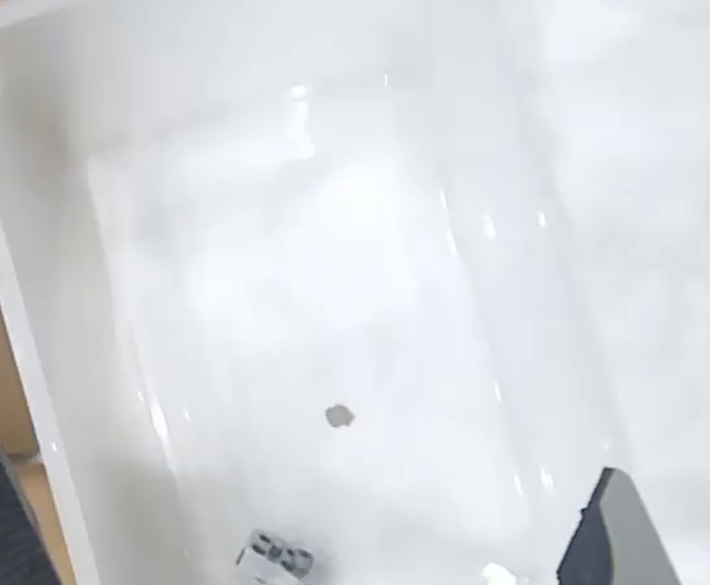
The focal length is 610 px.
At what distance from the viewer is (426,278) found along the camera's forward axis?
1.027 feet

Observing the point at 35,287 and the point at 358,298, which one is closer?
the point at 35,287

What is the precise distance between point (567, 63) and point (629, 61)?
2.8 centimetres

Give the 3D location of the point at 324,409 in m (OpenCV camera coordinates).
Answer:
(-0.014, 0.055, 0.295)

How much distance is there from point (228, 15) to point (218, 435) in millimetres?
191

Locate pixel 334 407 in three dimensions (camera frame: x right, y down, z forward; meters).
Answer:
(-0.009, 0.054, 0.296)

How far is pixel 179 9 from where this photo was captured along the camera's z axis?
289mm

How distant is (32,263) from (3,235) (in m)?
0.017

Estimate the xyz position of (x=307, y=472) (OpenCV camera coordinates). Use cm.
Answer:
(-2.1, 8.5, 28.8)

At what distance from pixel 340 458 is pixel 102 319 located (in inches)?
5.30

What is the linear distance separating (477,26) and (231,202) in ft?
0.418

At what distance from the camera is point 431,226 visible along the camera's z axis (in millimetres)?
318

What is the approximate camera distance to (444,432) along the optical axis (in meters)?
0.298

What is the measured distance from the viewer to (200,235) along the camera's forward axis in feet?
1.010

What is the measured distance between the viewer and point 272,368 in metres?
0.297

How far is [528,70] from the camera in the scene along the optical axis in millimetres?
337

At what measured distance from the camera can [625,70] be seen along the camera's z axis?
13.27 inches

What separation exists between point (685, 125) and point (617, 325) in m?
0.099

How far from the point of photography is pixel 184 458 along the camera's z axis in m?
0.284
